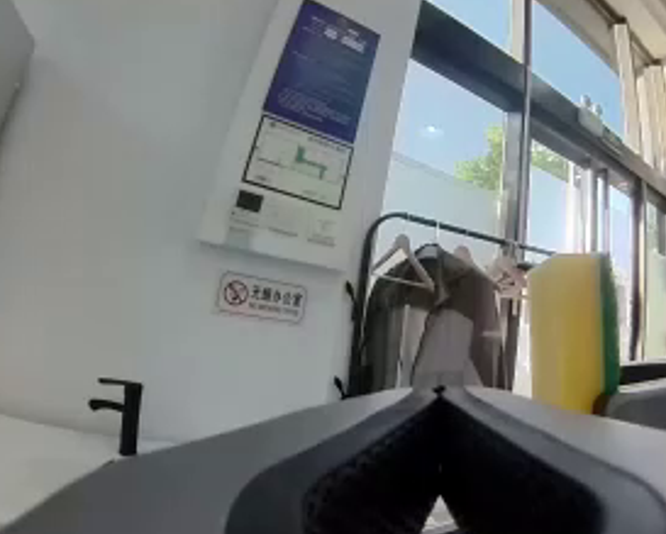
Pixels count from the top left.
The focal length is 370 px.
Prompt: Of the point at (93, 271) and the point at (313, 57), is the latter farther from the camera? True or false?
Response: true

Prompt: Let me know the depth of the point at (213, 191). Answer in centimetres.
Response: roughly 101.6 centimetres

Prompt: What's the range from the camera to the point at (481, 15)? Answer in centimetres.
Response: roughly 192.3 centimetres

